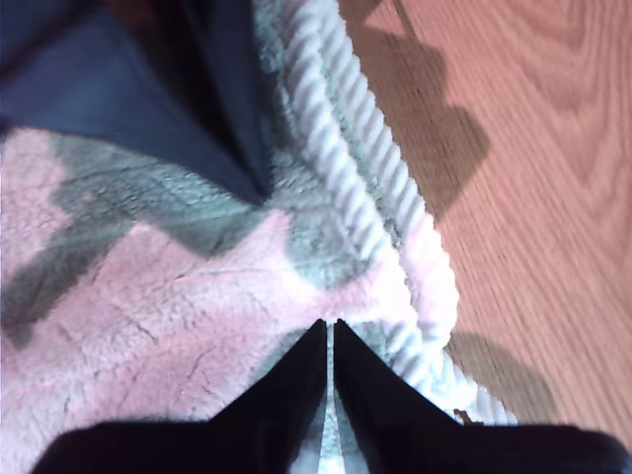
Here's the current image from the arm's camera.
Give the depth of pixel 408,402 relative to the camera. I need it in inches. 3.3
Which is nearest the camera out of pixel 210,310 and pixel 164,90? pixel 164,90
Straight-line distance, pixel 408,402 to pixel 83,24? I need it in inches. 3.3
